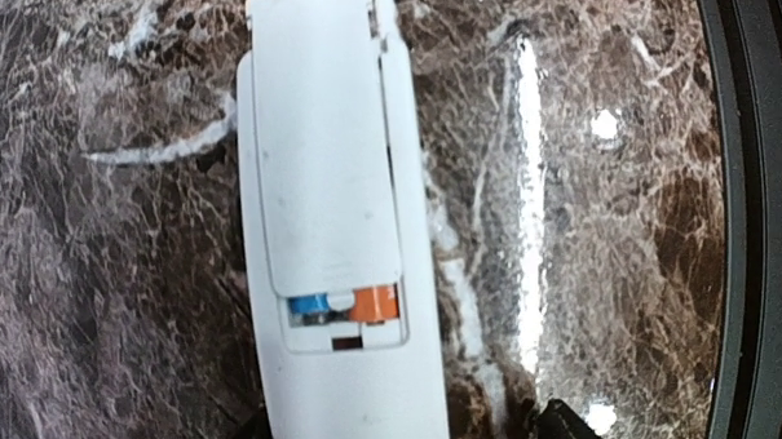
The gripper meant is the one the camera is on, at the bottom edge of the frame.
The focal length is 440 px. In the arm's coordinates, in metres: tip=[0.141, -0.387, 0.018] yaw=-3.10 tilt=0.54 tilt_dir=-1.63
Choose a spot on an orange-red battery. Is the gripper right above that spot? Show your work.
Orange-red battery: at (378, 304)
Where the gripper would land: (413, 427)
Gap right in the picture ≈ -0.007 m
Gap up in the picture ≈ 0.031 m
Picture right, in the arm's axes = (cos(yaw), sin(yaw)) = (cos(-3.10), sin(-3.10)) = (-0.999, -0.042)
Picture up, in the arm's axes = (-sin(yaw), cos(yaw)) = (0.042, -0.999)
Move = gap right × picture right + gap up × picture up = -0.007 × (-0.999, -0.042) + 0.031 × (0.042, -0.999) = (0.008, -0.031) m
New position = tip + move = (0.141, -0.387) + (0.008, -0.031) = (0.149, -0.418) m
Distance to move = √(0.008² + (-0.031)²) = 0.032 m
Lined up (within 0.02 m)? 0.032 ≥ 0.02, so no
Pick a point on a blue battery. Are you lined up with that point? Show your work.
Blue battery: at (314, 304)
Where the gripper would land: (413, 427)
Gap right in the picture ≈ -0.019 m
Gap up in the picture ≈ 0.032 m
Picture right, in the arm's axes = (cos(yaw), sin(yaw)) = (cos(-3.10), sin(-3.10)) = (-0.999, -0.042)
Picture up, in the arm's axes = (-sin(yaw), cos(yaw)) = (0.042, -0.999)
Move = gap right × picture right + gap up × picture up = -0.019 × (-0.999, -0.042) + 0.032 × (0.042, -0.999) = (0.020, -0.031) m
New position = tip + move = (0.141, -0.387) + (0.020, -0.031) = (0.161, -0.418) m
Distance to move = √(0.020² + (-0.031)²) = 0.037 m
Lined up (within 0.02 m)? 0.037 ≥ 0.02, so no
